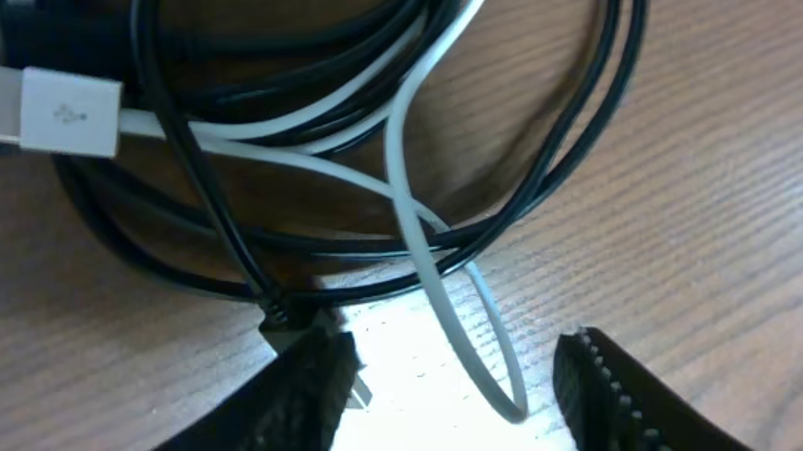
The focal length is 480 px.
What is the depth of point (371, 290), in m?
0.122
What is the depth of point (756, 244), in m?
0.170
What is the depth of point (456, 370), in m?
0.138
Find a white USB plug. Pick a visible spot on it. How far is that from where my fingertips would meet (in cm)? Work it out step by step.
Where the fingertips would meet: at (451, 355), depth ≈ 9.5 cm
White USB plug: at (49, 111), depth ≈ 7.9 cm
Forward = object depth - fingertip depth = 7.9 - 9.5 = -1.6 cm
Right of the fingertips ≈ -6.7 cm
Down from the fingertips ≈ -4.6 cm
Straight-line distance = √(forward² + right² + down²) = √((-1.6)² + (-6.7)² + (-4.6)²) = 8.3 cm
